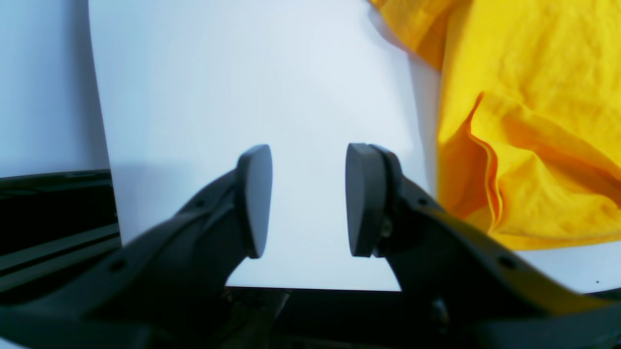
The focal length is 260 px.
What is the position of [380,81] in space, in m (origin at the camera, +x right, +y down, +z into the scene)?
(0.059, -0.088, 0.241)

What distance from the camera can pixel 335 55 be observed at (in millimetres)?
249

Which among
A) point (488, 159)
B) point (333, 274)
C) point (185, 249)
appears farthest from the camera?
point (333, 274)

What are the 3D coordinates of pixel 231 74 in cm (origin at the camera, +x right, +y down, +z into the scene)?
(-8.6, -10.5, 27.0)

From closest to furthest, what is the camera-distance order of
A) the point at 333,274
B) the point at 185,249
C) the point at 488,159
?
the point at 185,249, the point at 488,159, the point at 333,274

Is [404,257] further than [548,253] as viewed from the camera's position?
No

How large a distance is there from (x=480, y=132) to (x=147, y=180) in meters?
0.34

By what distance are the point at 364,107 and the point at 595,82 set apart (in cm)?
17.4

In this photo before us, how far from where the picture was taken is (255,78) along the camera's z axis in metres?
0.27

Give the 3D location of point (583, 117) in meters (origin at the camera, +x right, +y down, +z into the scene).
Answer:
(0.207, -0.046, 0.200)

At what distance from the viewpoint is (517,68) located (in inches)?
8.04

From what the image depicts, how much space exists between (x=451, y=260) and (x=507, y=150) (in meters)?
0.17

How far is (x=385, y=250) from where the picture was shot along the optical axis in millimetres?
95

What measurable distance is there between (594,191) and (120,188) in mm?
464

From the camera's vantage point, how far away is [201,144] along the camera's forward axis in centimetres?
28.6

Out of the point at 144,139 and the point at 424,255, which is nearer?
the point at 424,255

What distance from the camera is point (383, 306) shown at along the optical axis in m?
0.26

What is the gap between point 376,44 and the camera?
0.784ft

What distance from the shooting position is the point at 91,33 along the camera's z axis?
0.946 ft

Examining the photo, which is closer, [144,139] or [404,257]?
[404,257]

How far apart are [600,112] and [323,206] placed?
23.5 centimetres

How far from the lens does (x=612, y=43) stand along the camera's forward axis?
189 millimetres

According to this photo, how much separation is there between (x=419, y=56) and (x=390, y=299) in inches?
9.00
